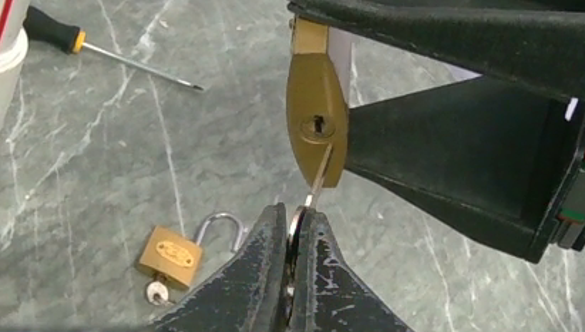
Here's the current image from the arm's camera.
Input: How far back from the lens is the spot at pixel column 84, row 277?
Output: I'd estimate 380 millimetres.
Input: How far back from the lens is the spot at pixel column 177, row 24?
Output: I'd estimate 544 millimetres.
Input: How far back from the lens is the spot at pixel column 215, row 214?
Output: I'd estimate 450 millimetres.
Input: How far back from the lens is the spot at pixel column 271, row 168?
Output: I'd estimate 504 millimetres.
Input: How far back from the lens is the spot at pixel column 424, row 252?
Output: I'd estimate 535 millimetres.
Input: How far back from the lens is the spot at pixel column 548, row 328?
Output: I'd estimate 558 millimetres.
